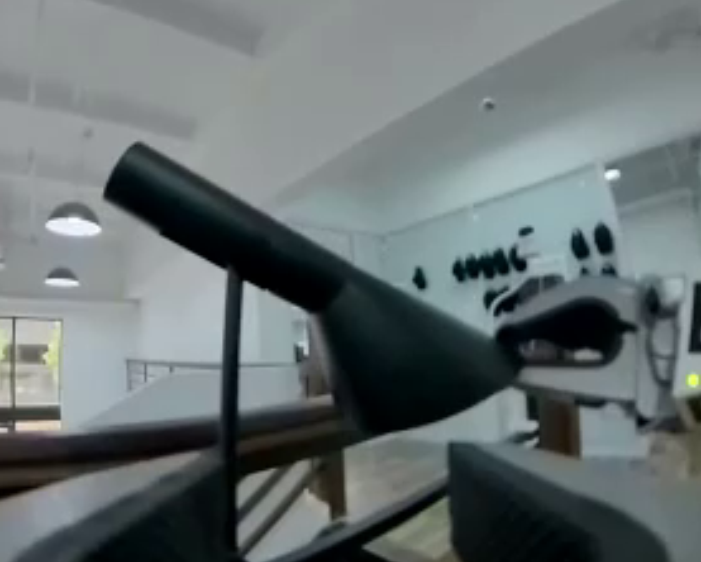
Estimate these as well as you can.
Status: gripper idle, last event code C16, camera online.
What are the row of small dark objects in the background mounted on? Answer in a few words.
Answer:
A pale wall panel
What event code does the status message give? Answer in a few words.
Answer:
C16
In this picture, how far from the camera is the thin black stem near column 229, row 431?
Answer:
0.21 m
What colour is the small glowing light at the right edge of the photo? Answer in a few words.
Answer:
Yellow-green
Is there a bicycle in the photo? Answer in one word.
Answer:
No
